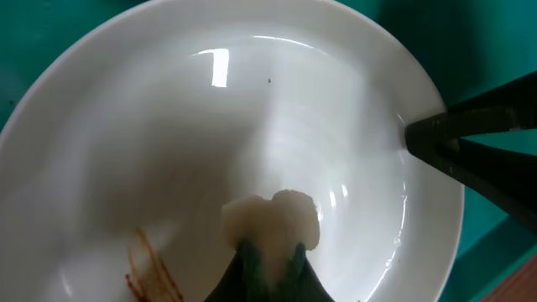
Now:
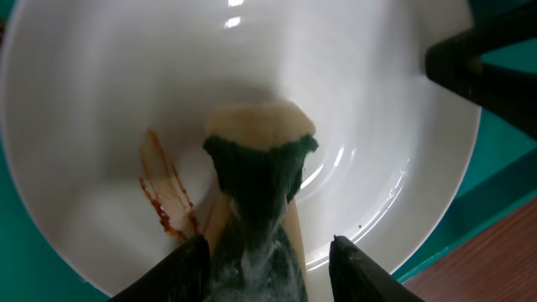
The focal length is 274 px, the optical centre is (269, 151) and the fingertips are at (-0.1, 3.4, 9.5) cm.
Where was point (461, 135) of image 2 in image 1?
[449, 203]
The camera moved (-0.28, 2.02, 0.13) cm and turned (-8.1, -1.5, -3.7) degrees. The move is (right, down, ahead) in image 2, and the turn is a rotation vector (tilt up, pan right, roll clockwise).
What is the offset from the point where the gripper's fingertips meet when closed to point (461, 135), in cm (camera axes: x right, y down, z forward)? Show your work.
Same point in image 1: (449, 203)
Lens distortion: small
Corrected for the turn = (449, 203) rotated by (8.1, 1.5, 3.7) degrees = (453, 176)
Parallax in y = 176 - 135 = 41 px
Pixels from centre = 176 - 151 = 25 px
Depth = (focal length × move down - pixels from centre × move ahead) / parallax = (274 × 2.02 - 25 × 0.13) / 41 = (553.48 - 3.25) / 41 = 550.23 / 41 = 13.4 cm
Right of the camera = (x - centre x) × depth / focal length = (461 - 269) × 13.4 / 274 = 9.4 cm
Down from the camera = (y - centre y) × depth / focal length = (135 - 151) × 13.4 / 274 = -0.8 cm
Offset = (right, down, depth) - fingertips = (9.4, -0.8, 13.4) - (-0.1, 3.4, 9.5) = (9.5, -4.2, 3.9) cm
Would closing now pinch that exact spot? no
